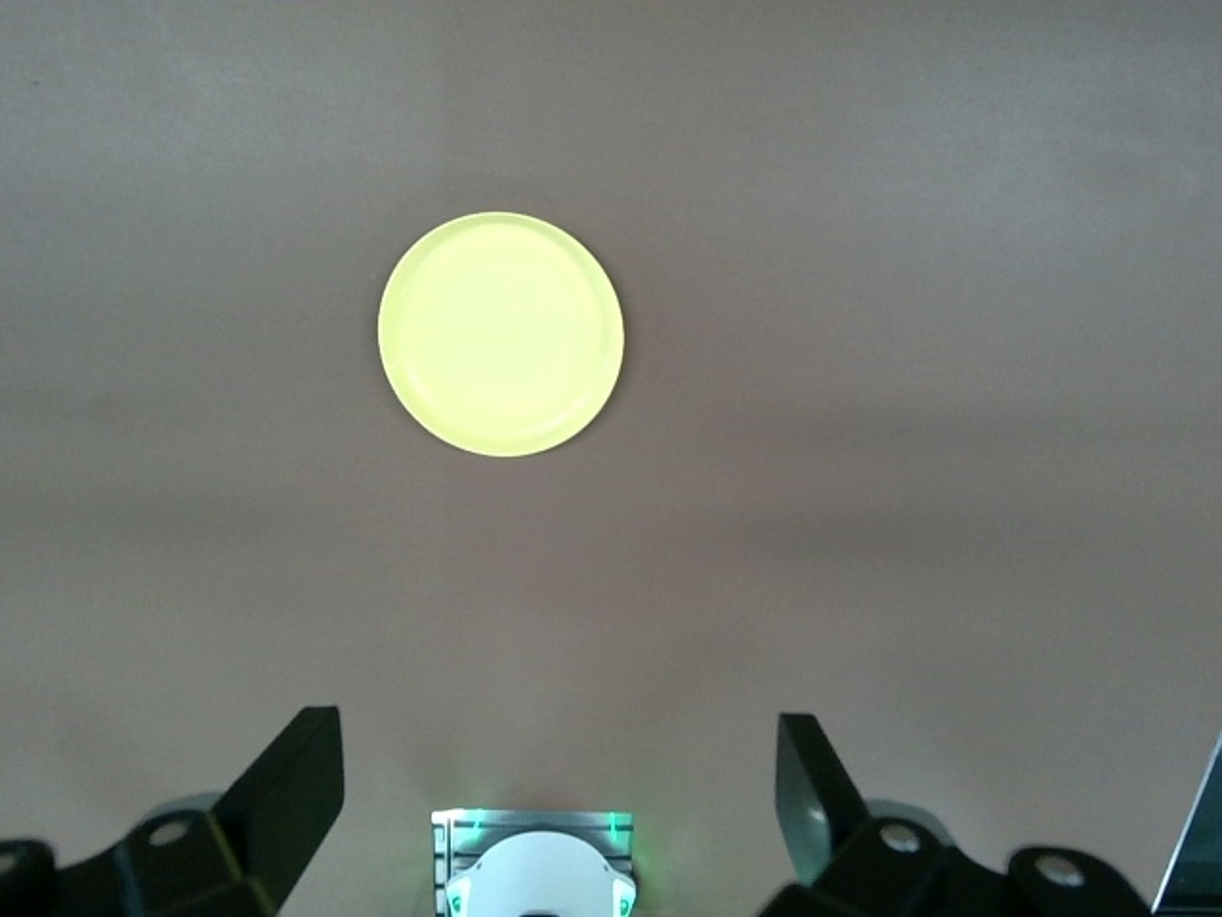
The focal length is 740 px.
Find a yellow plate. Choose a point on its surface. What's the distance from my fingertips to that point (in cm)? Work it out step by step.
Where the fingertips would meet: pixel (567, 730), depth ≈ 16.4 cm
Yellow plate: pixel (499, 319), depth ≈ 56.9 cm
Forward = object depth - fingertip depth = 56.9 - 16.4 = 40.5 cm
Right of the fingertips ≈ -7.9 cm
Down from the fingertips ≈ -16.9 cm
Total distance = sqrt(forward^2 + right^2 + down^2) = sqrt(40.5^2 + (-7.9)^2 + (-16.9)^2) = 44.6 cm
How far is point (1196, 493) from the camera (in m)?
0.638
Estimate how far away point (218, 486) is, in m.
0.601
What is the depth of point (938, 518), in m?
0.635
